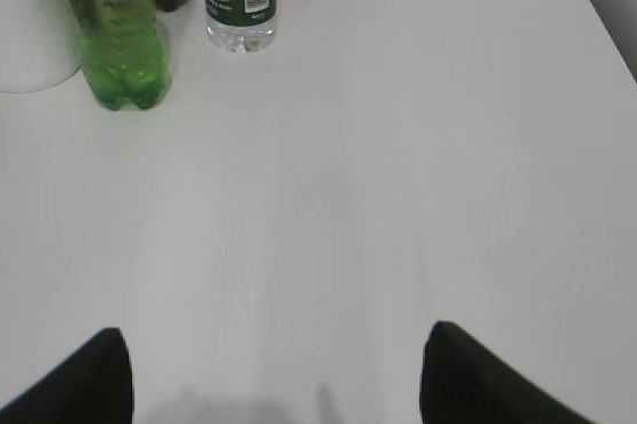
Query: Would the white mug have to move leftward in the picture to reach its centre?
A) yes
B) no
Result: B) no
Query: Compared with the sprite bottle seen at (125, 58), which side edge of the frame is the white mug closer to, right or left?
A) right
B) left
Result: B) left
